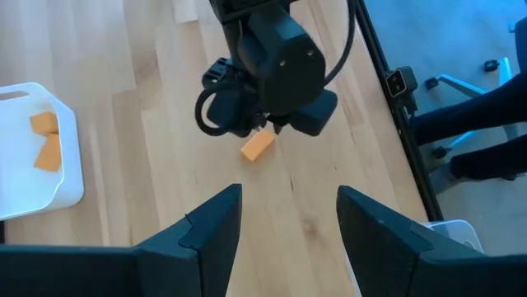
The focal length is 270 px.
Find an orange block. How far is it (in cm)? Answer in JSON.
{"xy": [262, 139], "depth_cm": 50.0}
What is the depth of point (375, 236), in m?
0.075
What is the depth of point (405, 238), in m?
0.064
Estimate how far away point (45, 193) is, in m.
0.451
